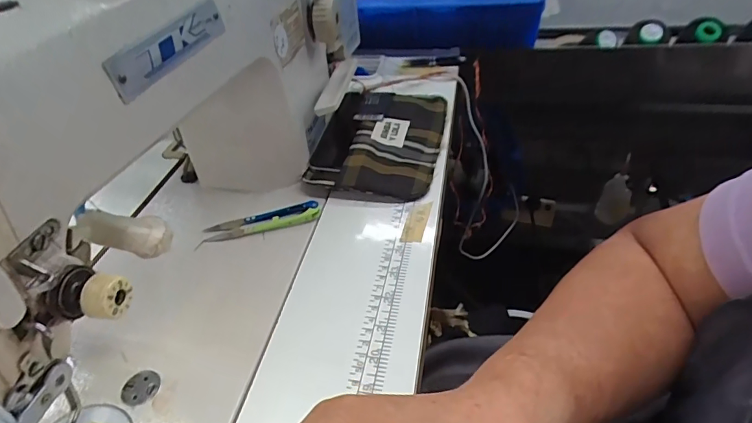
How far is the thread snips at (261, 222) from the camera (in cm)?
41.3
